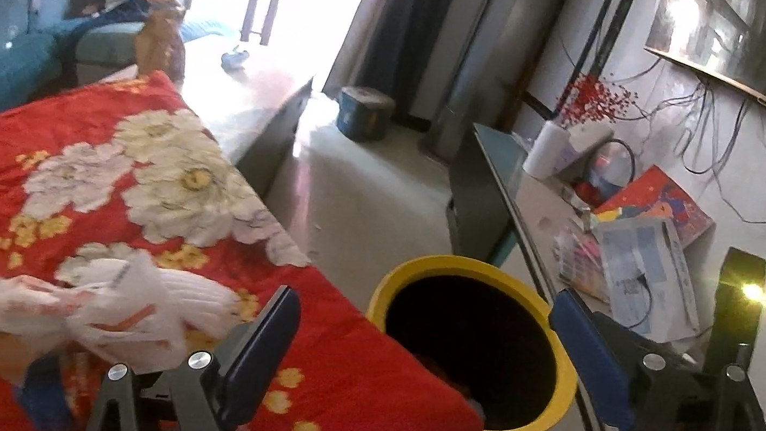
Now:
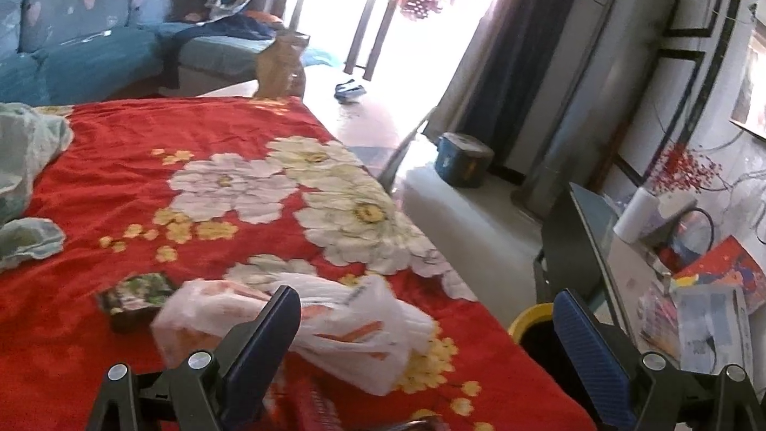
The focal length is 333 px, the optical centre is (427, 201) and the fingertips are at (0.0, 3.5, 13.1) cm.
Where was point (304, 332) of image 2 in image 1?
[75, 322]
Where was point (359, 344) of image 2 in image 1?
[130, 332]
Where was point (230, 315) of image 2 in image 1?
[17, 310]
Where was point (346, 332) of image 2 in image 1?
[121, 320]
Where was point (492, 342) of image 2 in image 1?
[321, 315]
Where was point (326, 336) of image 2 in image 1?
[98, 325]
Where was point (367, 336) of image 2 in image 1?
[142, 322]
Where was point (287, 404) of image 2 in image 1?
[86, 403]
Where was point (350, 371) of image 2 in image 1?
[139, 364]
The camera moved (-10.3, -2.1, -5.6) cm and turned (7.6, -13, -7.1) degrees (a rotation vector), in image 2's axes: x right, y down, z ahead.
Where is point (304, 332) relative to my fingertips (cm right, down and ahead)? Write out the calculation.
Same point in image 1: (75, 322)
Lens distortion: too large to triangulate
Depth: about 18.4 cm
Right of the camera: about -7.6 cm
Down from the camera: about 8.1 cm
From the fingertips = (right, down, depth) - fingertips = (-7.6, 8.1, 18.4) - (0.0, 3.5, 13.1) = (-7.6, 4.6, 5.3) cm
Between the fingers? no
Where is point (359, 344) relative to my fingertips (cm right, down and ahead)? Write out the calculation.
Same point in image 1: (130, 332)
Lens distortion: too large to triangulate
Depth: about 19.5 cm
Right of the camera: about -4.3 cm
Down from the camera: about 9.1 cm
From the fingertips = (right, down, depth) - fingertips = (-4.3, 9.1, 19.5) - (0.0, 3.5, 13.1) = (-4.3, 5.6, 6.4) cm
Between the fingers? no
